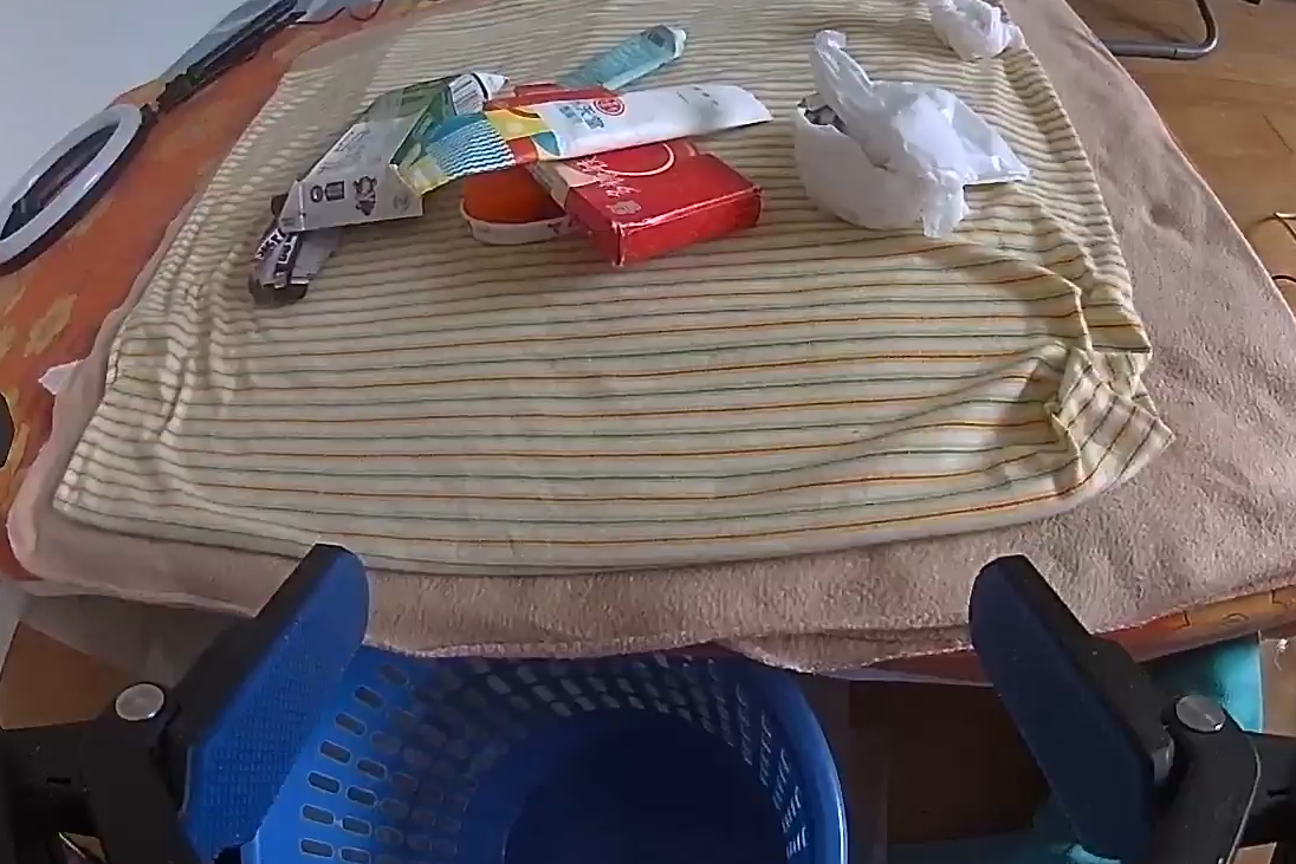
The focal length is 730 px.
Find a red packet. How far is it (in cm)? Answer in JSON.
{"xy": [641, 203], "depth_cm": 29.2}
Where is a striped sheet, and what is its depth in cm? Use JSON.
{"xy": [798, 384], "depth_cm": 26.1}
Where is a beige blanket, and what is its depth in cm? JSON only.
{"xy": [1258, 501], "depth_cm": 19.7}
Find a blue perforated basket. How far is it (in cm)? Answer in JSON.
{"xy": [542, 853], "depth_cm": 40.0}
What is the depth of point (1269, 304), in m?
0.247
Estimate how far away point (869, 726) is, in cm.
42.0
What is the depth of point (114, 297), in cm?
41.0
